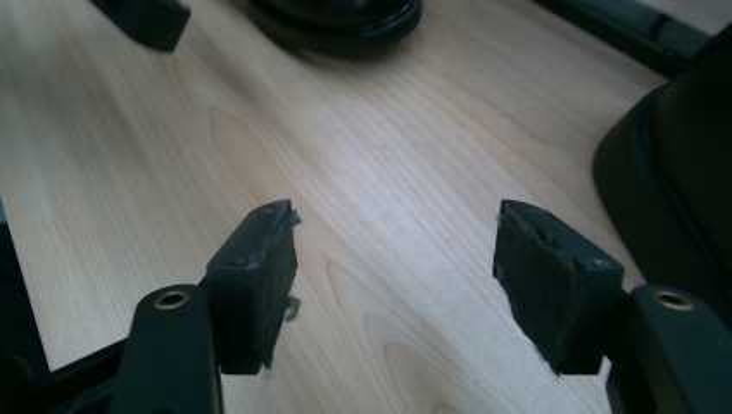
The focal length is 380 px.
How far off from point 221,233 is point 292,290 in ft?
0.16

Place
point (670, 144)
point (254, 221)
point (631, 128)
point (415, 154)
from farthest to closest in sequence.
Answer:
point (415, 154) > point (631, 128) > point (670, 144) > point (254, 221)

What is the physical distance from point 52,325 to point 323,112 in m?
0.17

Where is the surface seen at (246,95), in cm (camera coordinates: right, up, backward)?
(-7.4, 6.9, -23.2)

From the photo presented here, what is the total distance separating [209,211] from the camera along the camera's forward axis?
197 millimetres

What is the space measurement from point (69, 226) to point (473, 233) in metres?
0.21

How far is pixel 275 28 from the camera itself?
0.24 meters

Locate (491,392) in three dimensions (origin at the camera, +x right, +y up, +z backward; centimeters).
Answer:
(5.0, -7.4, -14.8)

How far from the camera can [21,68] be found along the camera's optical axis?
0.26 meters

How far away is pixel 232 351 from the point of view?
0.07 m

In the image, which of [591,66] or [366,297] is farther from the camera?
[591,66]

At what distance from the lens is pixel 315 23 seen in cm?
22.0

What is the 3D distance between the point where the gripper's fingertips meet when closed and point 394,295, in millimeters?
66

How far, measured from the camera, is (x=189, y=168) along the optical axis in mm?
211

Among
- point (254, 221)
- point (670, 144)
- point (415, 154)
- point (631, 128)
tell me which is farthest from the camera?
point (415, 154)

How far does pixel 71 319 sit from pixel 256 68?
17.2 cm

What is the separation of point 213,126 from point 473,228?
160 mm

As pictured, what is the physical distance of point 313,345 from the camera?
162 millimetres

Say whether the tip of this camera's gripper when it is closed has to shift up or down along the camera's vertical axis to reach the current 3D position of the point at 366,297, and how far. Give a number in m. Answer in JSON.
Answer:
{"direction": "down", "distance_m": 0.034}

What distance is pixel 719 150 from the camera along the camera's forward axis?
0.398 feet

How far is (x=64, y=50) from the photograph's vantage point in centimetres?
26.8

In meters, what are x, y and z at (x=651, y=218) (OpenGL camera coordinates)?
(0.115, -0.005, -0.149)

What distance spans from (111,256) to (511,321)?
0.643 ft

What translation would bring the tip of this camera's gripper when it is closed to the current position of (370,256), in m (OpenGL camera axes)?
(-0.006, -0.017, -0.066)

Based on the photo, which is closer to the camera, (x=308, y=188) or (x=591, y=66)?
(x=308, y=188)

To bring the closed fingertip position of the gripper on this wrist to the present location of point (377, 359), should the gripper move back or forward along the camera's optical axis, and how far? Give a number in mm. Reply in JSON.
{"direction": "forward", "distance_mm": 45}
